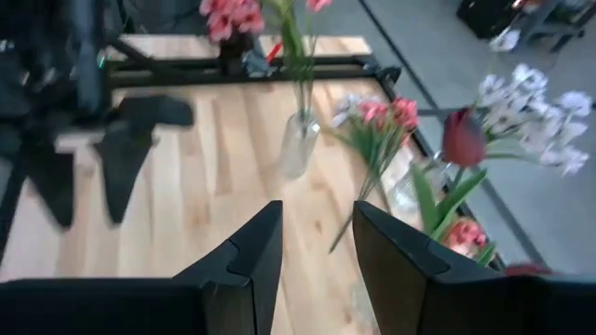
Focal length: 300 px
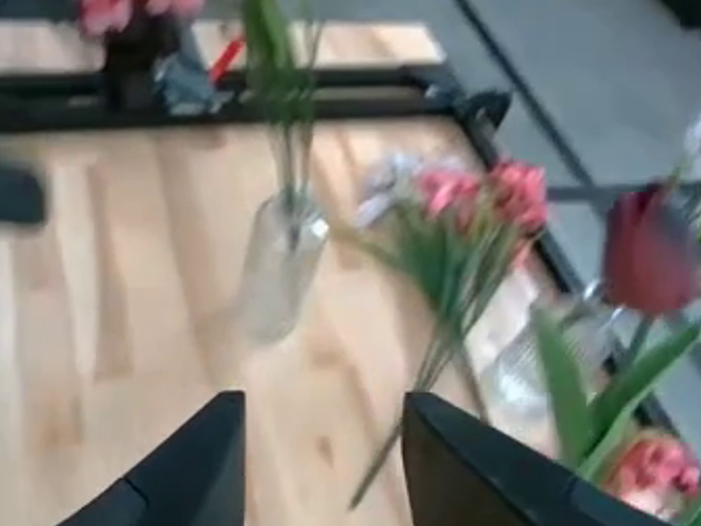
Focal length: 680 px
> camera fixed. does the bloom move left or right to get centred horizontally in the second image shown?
left
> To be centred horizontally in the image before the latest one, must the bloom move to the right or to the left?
left
